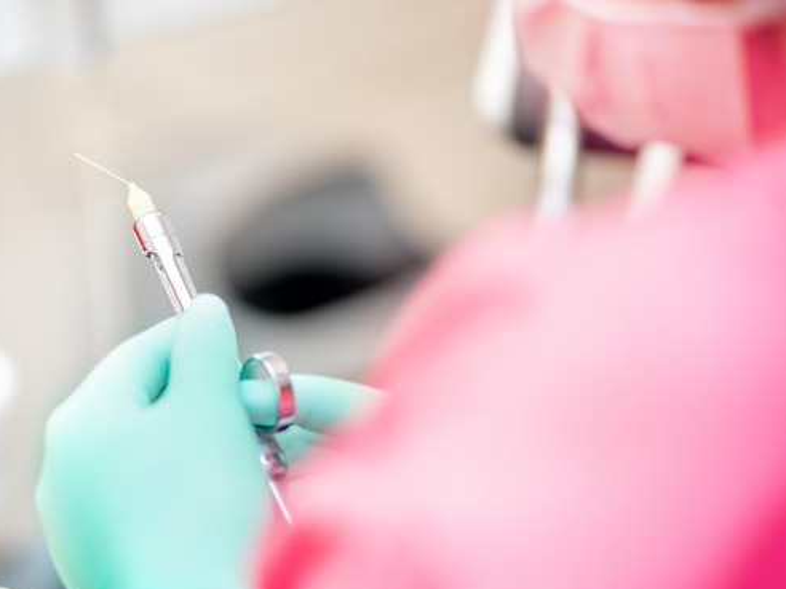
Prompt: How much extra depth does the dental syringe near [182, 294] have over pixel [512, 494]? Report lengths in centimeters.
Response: 14.8 centimeters

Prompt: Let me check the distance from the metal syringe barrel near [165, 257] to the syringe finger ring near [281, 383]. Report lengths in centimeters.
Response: 6.7 centimeters

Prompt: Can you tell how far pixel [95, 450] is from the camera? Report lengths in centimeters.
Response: 64.9 centimeters

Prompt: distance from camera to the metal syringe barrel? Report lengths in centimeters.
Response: 66.6 centimeters

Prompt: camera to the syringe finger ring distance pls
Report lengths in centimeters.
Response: 65.2 centimeters

